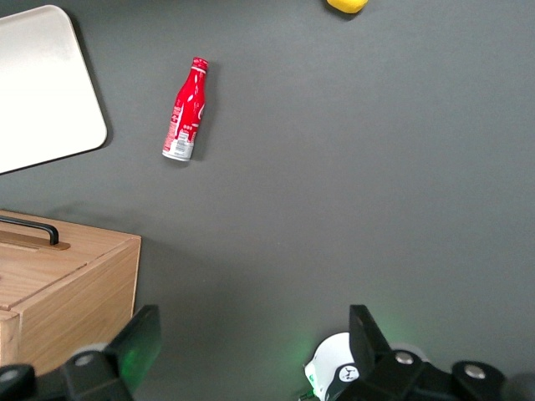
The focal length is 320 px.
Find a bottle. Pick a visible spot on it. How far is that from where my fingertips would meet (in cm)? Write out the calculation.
Where the fingertips would meet: at (251, 311), depth ≈ 15.5 cm
Bottle: at (188, 108), depth ≈ 58.3 cm
Forward = object depth - fingertip depth = 58.3 - 15.5 = 42.8 cm
Right of the fingertips ≈ -14.0 cm
Down from the fingertips ≈ -22.2 cm
Distance = sqrt(forward^2 + right^2 + down^2) = sqrt(42.8^2 + (-14.0)^2 + (-22.2)^2) = 50.2 cm
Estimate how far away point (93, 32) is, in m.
0.597
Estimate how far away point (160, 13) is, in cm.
59.1
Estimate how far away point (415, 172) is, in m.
0.633
